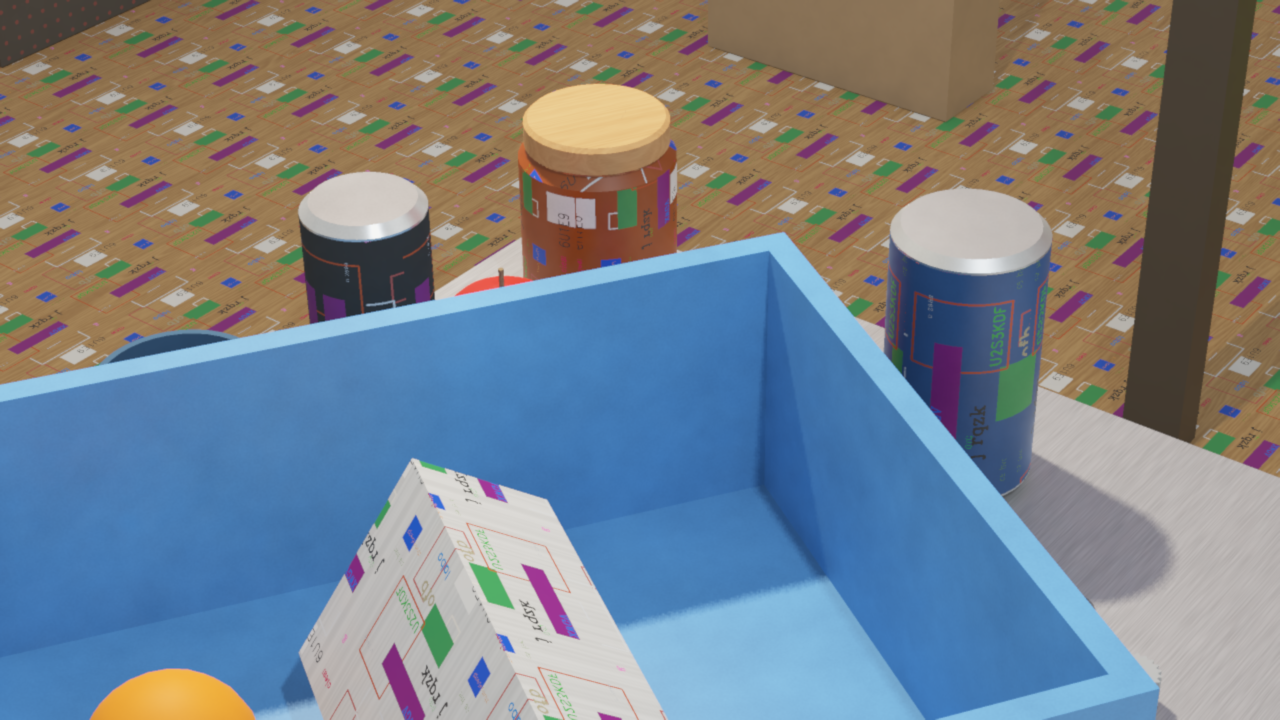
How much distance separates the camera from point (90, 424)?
89.1cm

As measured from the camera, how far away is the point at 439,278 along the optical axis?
2917mm

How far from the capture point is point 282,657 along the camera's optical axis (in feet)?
3.050

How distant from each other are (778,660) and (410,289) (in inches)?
8.38

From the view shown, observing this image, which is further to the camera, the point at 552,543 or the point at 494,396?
the point at 494,396

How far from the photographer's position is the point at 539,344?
94.3 cm

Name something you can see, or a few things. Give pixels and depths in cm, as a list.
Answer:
- jar (596,180): 109.5 cm

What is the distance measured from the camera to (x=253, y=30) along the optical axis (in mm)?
3517

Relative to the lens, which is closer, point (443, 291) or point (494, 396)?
point (494, 396)

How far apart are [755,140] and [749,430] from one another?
2.232 m

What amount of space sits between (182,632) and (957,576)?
314mm

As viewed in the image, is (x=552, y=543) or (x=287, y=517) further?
(x=287, y=517)

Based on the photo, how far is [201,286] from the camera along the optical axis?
2.908 metres

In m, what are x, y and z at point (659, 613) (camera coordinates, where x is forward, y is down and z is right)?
(0.950, 0.101, 0.008)

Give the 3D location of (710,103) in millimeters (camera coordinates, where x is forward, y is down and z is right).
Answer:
(3302, -357, 98)

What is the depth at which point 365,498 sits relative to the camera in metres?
0.952

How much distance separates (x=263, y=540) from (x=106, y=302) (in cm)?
200.1

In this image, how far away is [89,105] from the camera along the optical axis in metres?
3.319
